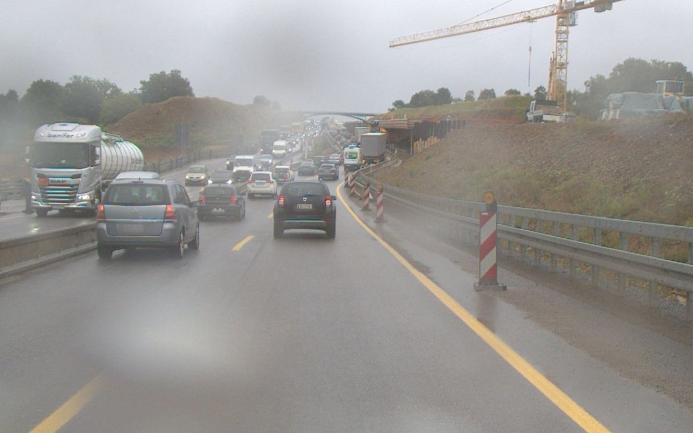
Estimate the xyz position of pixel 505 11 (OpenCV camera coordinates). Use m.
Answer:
(2.46, -3.03, 14.64)

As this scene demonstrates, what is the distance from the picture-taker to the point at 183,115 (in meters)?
18.7

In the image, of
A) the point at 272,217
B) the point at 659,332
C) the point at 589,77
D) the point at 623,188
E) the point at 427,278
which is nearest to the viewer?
the point at 659,332

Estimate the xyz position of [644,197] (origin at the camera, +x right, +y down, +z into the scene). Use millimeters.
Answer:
(9502, -595, 30237)

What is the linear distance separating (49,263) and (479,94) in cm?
874

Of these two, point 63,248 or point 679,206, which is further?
point 679,206

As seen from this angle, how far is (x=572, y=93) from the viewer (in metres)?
14.8

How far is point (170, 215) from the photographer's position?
18855mm

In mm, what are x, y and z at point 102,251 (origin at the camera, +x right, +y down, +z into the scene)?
(-4819, 649, 18789)

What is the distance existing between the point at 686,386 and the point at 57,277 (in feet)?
37.2

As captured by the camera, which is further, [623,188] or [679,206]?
[623,188]

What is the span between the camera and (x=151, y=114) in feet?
61.1

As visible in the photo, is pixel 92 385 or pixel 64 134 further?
pixel 64 134

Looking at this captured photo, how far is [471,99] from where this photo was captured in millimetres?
14953

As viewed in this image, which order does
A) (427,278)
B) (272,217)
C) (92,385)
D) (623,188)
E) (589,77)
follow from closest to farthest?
(92,385) < (589,77) < (427,278) < (272,217) < (623,188)

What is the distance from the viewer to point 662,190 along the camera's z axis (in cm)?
2975

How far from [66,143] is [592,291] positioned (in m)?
28.7

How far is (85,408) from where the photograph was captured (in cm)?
669

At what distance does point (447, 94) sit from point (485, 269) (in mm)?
2714

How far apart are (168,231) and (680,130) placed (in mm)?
24010

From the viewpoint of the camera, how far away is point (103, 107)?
18.5 metres

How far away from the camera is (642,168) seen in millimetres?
34849

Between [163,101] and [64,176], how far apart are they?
69.9 feet
